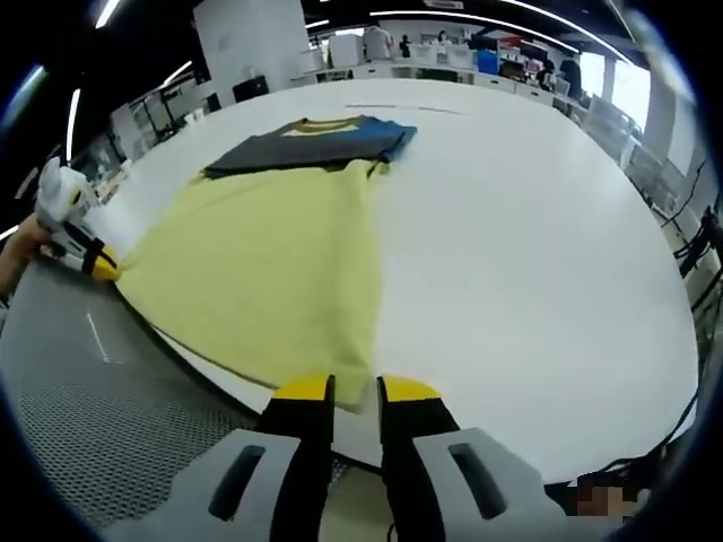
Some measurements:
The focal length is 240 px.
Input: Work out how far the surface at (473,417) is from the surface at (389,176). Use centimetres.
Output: Approx. 23.0 cm
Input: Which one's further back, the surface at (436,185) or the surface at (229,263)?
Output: The surface at (436,185)
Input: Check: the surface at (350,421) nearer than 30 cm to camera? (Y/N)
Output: Y
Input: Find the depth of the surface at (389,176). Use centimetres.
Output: Approx. 24.1 cm
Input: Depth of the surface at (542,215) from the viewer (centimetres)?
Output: Approx. 18.1 cm
